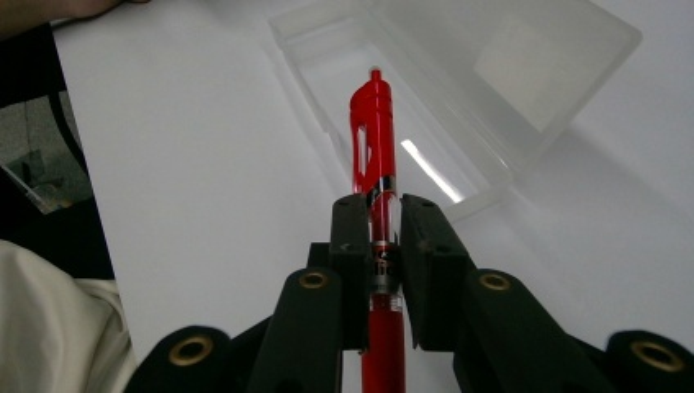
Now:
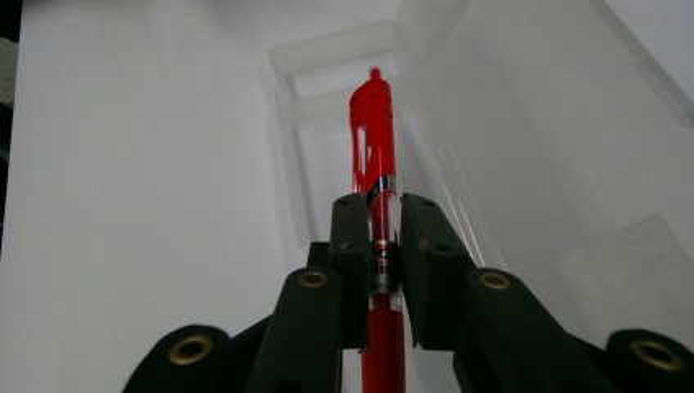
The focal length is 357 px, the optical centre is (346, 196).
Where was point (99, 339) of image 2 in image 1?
[183, 210]
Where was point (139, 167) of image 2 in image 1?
[184, 111]
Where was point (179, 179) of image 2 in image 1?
[217, 111]
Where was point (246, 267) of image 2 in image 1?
[281, 147]
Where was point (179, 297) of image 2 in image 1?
[237, 174]
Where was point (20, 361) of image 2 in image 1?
[127, 235]
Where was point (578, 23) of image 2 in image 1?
out of view
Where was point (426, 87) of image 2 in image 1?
[381, 30]
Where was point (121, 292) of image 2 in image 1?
[192, 181]
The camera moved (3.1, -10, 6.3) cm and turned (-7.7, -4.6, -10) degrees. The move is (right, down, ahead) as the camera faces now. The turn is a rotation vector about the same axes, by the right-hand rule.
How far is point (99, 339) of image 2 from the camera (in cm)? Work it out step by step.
Same point in image 1: (183, 210)
Lens distortion: small
With the camera's turn undone = (183, 210) rotated by (7.7, 4.6, 10) degrees = (219, 137)
Parallax in y = 137 − 339 = -202 px
Pixels from centre = 137 − 196 = -59 px
Depth = (focal length × move down − pixels from centre × move ahead) / parallax = (357 × (-10) − (-59) × 6.3) / (-202) = (-3570 − (-371.7)) / (-202) = -3198.3 / (-202) = 15.8 cm
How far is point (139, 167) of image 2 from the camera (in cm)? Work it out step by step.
Same point in image 1: (184, 111)
Lens distortion: small
With the camera's turn undone = (184, 111) rotated by (7.7, 4.6, 10) degrees = (232, 37)
Parallax in y = 37 − 167 = -130 px
Pixels from centre = 37 − 196 = -159 px
Depth = (focal length × move down − pixels from centre × move ahead) / parallax = (357 × (-10) − (-159) × 6.3) / (-130) = (-3570 − (-1001.7)) / (-130) = -2568.3 / (-130) = 19.8 cm
